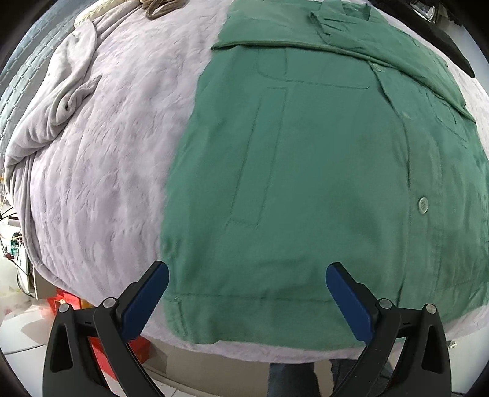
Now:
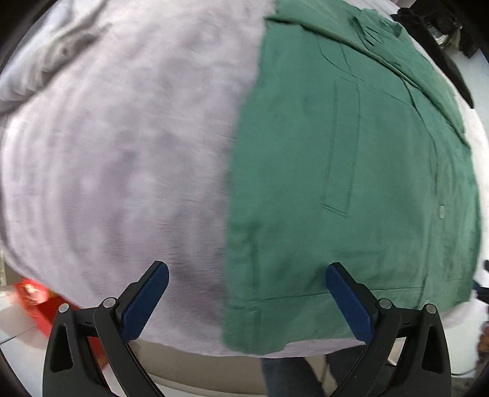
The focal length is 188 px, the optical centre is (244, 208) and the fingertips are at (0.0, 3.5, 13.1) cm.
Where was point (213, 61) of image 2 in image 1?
[166, 106]
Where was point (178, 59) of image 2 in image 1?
[140, 111]
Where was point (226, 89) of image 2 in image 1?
[170, 131]
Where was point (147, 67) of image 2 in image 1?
[122, 119]
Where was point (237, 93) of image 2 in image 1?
[176, 133]
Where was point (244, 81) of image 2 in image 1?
[185, 119]
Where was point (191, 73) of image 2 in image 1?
[149, 121]
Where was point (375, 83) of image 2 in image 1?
[319, 78]
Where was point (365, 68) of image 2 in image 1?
[308, 66]
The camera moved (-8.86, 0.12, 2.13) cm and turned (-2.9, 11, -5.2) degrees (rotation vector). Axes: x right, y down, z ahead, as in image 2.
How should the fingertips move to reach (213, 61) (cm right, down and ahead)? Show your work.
In image 1: (166, 106)
Lens distortion: too large to triangulate
Depth by eye ≈ 14.1 cm
Right of the camera ≈ -3.1 cm
Down from the camera ≈ -14.3 cm
Offset = (right, down, depth) − fingertips = (-3.1, -14.3, 14.1) − (0.0, 3.5, 13.1) = (-3.1, -17.8, 1.0) cm
Would the fingertips close on that exact spot? no
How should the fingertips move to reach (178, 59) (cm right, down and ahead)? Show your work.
In image 1: (140, 111)
Lens distortion: too large to triangulate
Depth by eye ≈ 13.9 cm
Right of the camera ≈ -6.8 cm
Down from the camera ≈ -15.3 cm
Offset = (right, down, depth) − fingertips = (-6.8, -15.3, 13.9) − (0.0, 3.5, 13.1) = (-6.8, -18.8, 0.8) cm
Would the fingertips close on that exact spot? no
